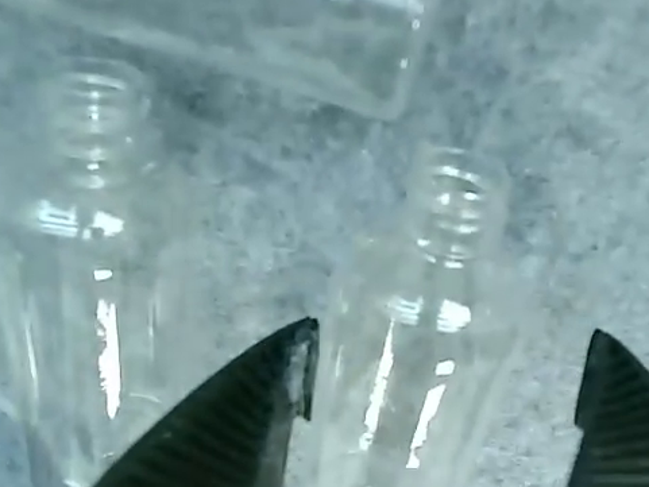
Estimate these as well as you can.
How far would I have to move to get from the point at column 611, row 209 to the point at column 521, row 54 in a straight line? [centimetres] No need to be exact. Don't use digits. Four centimetres
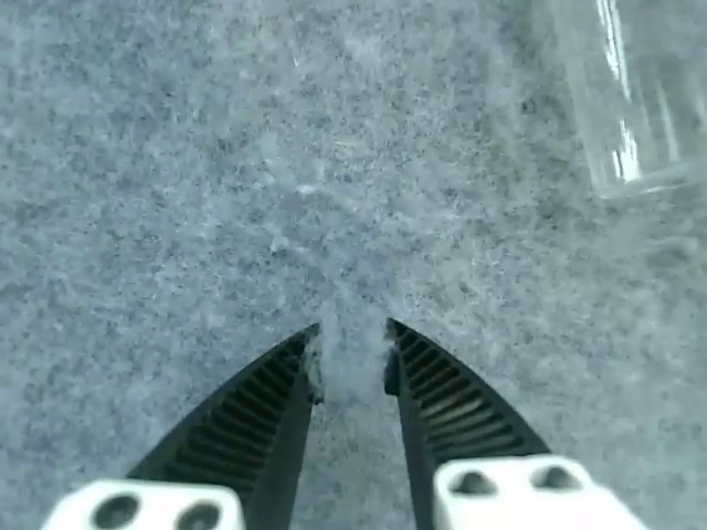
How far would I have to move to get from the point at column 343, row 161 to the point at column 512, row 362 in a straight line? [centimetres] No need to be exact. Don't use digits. Seven centimetres
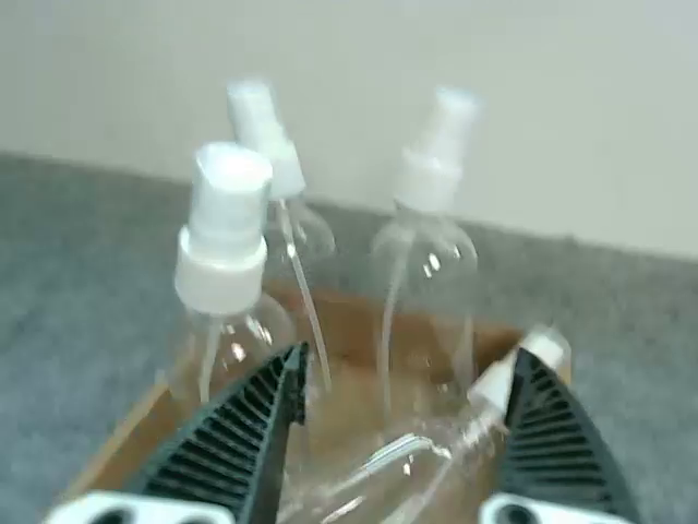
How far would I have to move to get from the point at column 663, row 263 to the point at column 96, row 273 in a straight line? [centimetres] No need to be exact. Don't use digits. Thirty-seven centimetres
